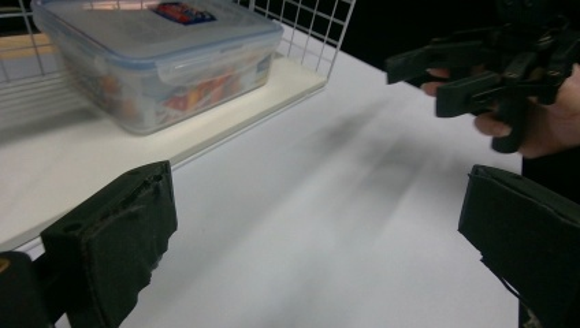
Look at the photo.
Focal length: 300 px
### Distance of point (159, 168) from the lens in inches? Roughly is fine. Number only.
3

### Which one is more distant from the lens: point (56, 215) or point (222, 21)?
point (222, 21)

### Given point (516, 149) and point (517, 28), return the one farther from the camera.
point (516, 149)

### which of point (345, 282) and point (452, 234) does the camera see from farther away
point (452, 234)

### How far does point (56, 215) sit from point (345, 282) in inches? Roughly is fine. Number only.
7

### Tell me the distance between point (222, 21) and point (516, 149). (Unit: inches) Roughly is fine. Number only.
12

